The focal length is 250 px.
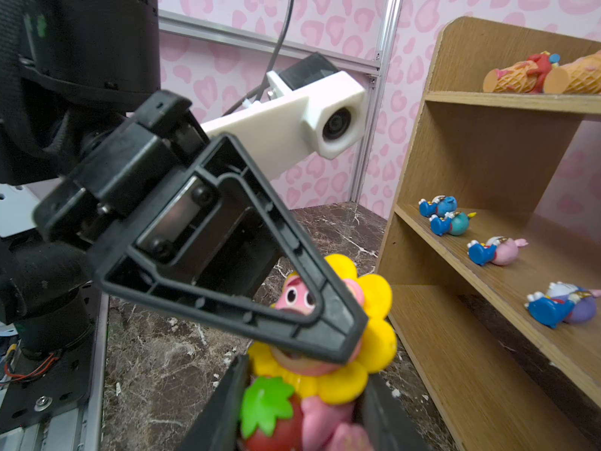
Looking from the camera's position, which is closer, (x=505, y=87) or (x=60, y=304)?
(x=505, y=87)

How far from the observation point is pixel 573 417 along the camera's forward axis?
317mm

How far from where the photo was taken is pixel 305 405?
73mm

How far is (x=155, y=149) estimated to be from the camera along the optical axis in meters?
0.090

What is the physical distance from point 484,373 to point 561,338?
0.186 m

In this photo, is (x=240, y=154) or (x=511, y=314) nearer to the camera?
(x=240, y=154)

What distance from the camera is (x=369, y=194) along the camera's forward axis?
0.893 meters

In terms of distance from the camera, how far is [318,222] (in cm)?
72.0

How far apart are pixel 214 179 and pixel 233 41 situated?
1.903 ft

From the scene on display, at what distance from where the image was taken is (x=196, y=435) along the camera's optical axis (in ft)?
0.197

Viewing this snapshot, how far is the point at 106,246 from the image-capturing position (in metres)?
0.087

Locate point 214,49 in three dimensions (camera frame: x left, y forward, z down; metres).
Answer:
(0.190, 0.556, -0.362)

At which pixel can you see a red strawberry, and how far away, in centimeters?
(273,425), 6.5 centimeters

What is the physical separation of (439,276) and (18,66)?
0.557 metres

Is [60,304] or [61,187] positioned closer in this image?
[61,187]

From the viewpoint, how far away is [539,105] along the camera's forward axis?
0.182 m

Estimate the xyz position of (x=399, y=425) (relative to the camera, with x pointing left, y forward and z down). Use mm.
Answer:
(-25, 63, 47)

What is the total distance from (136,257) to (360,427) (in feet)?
0.285
